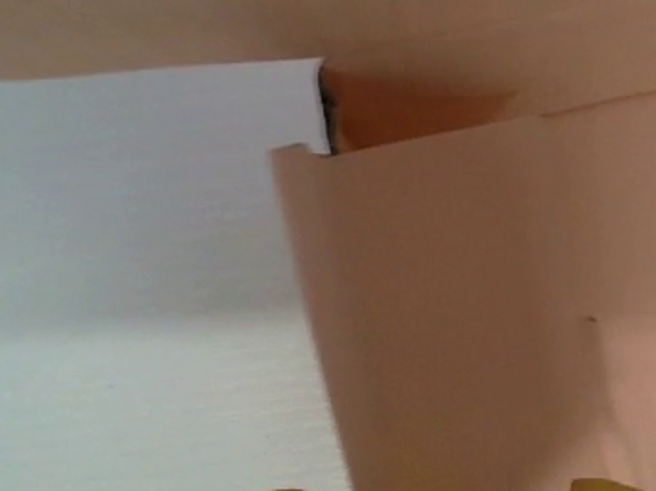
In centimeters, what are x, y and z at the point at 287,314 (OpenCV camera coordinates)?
(-0.7, 1.3, 13.5)

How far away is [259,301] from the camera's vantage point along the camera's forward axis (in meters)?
0.135

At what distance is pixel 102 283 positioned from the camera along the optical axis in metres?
0.139

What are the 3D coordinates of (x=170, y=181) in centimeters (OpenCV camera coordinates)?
(-2.8, -1.1, 13.5)

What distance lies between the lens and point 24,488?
14.6 centimetres

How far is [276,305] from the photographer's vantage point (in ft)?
0.443

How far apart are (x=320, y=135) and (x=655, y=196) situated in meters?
0.060

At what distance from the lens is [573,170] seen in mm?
123

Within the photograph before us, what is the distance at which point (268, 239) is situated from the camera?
0.134 metres

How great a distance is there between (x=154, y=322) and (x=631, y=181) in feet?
0.296

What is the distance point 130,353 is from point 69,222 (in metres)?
0.027

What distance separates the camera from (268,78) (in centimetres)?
13.0

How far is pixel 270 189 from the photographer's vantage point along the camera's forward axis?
5.21 inches

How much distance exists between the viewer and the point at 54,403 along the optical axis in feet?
0.470

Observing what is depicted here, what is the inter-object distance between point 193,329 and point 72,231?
0.092ft

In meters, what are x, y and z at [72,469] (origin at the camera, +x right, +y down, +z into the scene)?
(-0.048, 0.043, 0.144)
